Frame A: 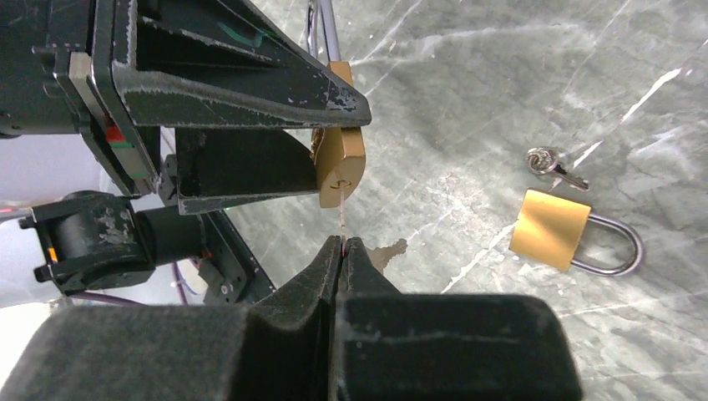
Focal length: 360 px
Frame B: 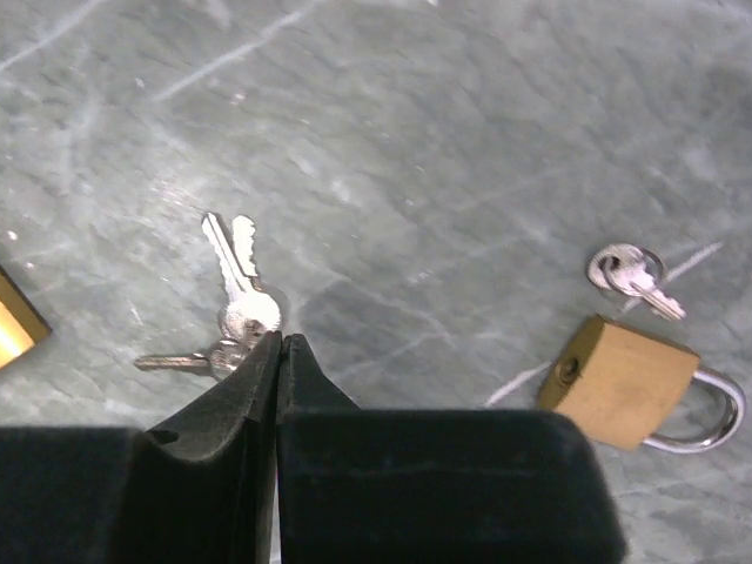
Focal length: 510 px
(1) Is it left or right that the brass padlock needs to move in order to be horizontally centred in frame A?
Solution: Left.
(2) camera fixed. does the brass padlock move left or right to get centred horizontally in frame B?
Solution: Left.
